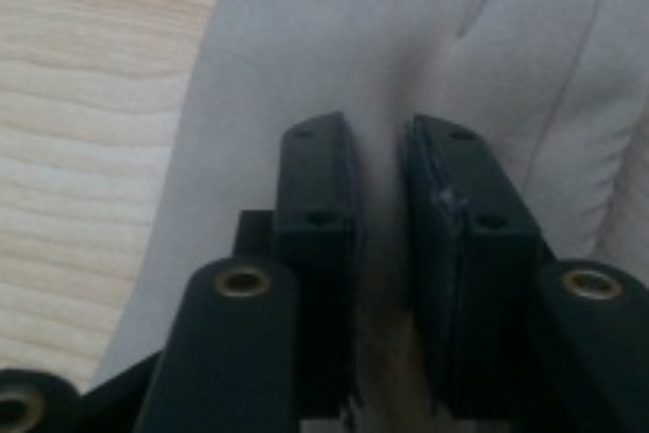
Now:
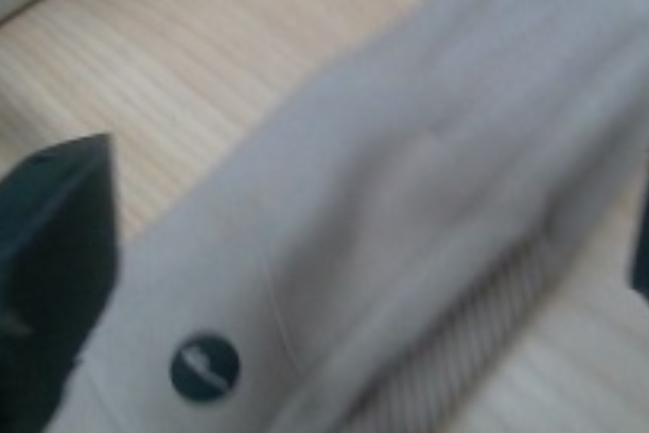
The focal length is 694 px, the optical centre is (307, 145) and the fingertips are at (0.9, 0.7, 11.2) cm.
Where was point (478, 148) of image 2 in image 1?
[532, 24]
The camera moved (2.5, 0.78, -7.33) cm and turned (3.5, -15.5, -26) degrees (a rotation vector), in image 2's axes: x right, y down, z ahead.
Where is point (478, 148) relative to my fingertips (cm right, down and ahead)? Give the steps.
Same point in image 1: (532, 24)
Lens distortion: small
Without the rotation = (532, 24) rotated by (-3.5, 15.5, 26) degrees = (784, 224)
Parallax in x = 784 − 478 = 306 px
Pixels from centre = 784 − 307 = 477 px
Depth = (focal length × move right − pixels from centre × move ahead) / parallax = (694 × 2.5 − 477 × (-7.33)) / 306 = (1735 − (-3496.41)) / 306 = 5231.41 / 306 = 17.1 cm
Right of the camera = (x − centre x) × depth / focal length = (478 − 307) × 17.1 / 694 = 4.2 cm
Down from the camera = (y − centre y) × depth / focal length = (148 − 145) × 17.1 / 694 = 0.1 cm
From the fingertips = (right, down, depth) − fingertips = (4.2, 0.1, 17.1) − (0.9, 0.7, 11.2) = (3.3, -0.6, 5.9) cm
Between the fingers? no
